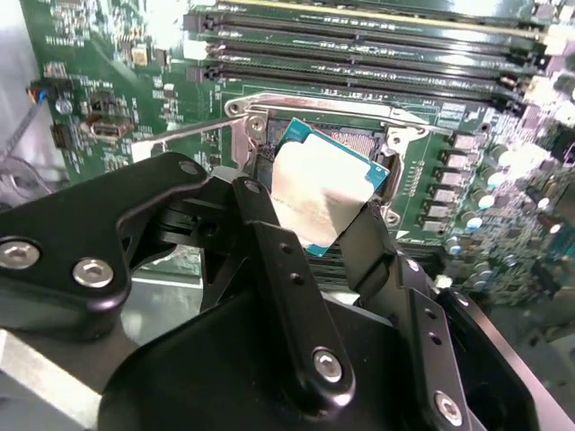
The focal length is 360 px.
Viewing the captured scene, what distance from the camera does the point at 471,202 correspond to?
0.20 meters

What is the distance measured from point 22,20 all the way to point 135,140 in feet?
0.24

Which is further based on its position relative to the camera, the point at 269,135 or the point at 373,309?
the point at 269,135

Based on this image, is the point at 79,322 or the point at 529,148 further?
the point at 529,148

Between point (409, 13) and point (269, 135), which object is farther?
point (269, 135)

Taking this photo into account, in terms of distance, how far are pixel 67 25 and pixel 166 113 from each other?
56 millimetres

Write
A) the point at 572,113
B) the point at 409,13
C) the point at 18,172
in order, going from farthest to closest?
the point at 18,172 > the point at 572,113 > the point at 409,13

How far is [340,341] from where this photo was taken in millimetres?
68

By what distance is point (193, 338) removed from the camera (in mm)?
63

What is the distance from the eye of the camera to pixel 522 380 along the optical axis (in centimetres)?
8.6

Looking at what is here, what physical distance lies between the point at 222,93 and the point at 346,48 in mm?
62

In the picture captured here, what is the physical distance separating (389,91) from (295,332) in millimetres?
138

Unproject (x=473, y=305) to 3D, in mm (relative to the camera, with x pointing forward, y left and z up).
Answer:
(114, -60, -30)

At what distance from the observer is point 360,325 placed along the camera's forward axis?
0.09 metres

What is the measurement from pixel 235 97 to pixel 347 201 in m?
0.08

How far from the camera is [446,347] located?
0.08 metres

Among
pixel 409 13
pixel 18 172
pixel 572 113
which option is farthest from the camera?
pixel 18 172

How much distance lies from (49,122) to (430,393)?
0.23 meters

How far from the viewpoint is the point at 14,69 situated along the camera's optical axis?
0.18 meters

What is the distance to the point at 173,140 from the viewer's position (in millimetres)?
188

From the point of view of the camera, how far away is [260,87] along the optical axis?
0.17m

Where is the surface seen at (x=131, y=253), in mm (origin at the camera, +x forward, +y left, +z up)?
(91, 40, -10)

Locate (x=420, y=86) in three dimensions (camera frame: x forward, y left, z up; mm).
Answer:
(166, -63, 59)
